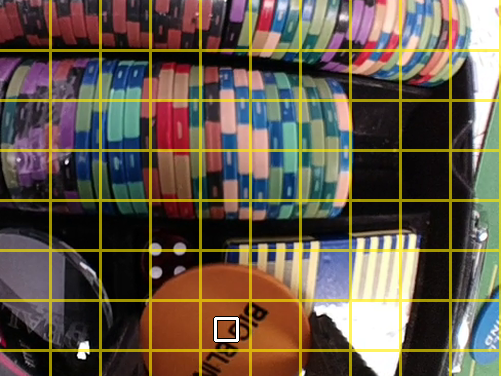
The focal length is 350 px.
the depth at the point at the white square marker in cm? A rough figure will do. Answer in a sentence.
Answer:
It's roughly 9 centimeters from the lens.
